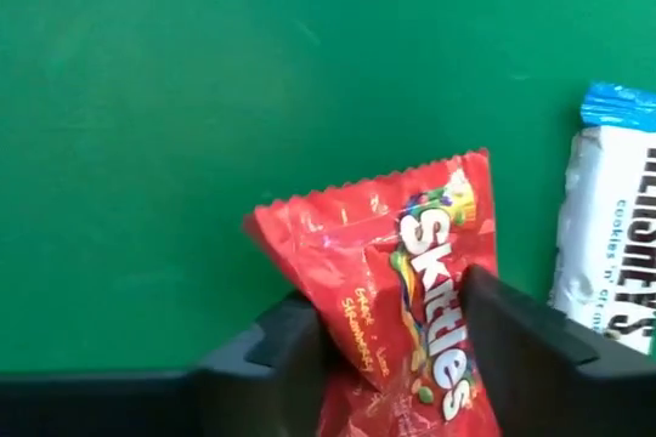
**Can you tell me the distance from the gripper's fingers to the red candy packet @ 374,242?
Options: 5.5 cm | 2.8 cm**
2.8 cm

